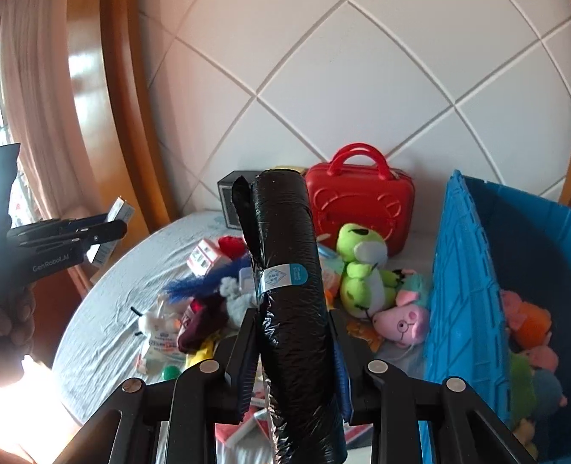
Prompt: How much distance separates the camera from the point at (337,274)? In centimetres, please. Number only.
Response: 54.4

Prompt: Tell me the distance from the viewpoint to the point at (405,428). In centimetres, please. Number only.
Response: 4.5

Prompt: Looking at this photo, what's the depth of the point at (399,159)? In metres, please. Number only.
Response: 0.717

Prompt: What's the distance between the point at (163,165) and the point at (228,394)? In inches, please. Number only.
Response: 45.0

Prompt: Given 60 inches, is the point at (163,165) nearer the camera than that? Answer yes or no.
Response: Yes

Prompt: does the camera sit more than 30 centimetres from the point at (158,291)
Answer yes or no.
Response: Yes

